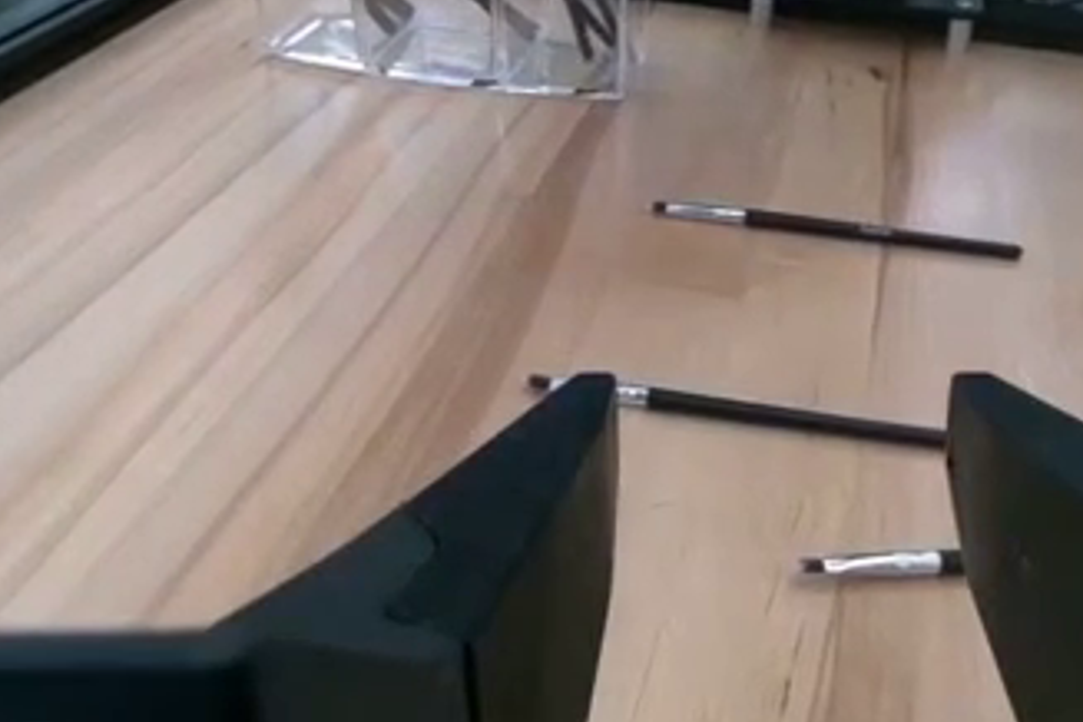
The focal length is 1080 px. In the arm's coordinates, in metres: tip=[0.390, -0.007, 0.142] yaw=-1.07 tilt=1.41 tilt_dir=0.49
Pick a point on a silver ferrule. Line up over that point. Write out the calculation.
Silver ferrule: pixel (707, 213)
Where the gripper would land: below the image
Gap right in the image ≈ 0.005 m
Gap up in the image ≈ 0.288 m
Image right, in the arm's axes = (cos(yaw), sin(yaw)) = (cos(-1.07), sin(-1.07)) = (0.480, -0.877)
Image up, in the arm's axes = (-sin(yaw), cos(yaw)) = (0.877, 0.480)
Move = gap right * image right + gap up * image up = 0.005 * (0.480, -0.877) + 0.288 * (0.877, 0.480) = (0.255, 0.134) m
Target = tip + move = (0.390, -0.007) + (0.255, 0.134) = (0.645, 0.127) m
Distance to move = sqrt(0.255^2 + 0.134^2) = 0.288 m
Lined up before moving (within 0.02 m)? 0.288 >= 0.02, so no
